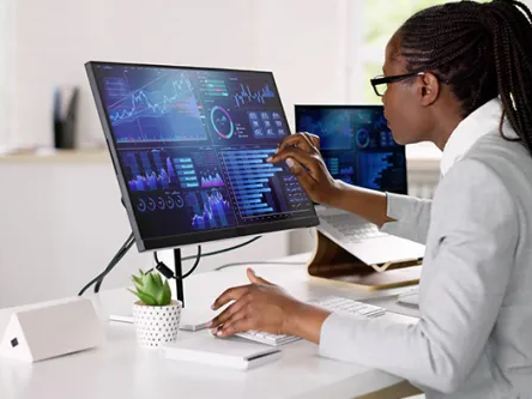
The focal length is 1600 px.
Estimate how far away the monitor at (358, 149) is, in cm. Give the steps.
Endpoints: (294, 105), (407, 192)
Real size ≈ 29.2 cm
Apparent size = √((407 - 294)² + (192 - 105)²) = 143 px
Distance = focal length × real size / apparent size = 1600 × 29.2 / 143 = 326.7 cm
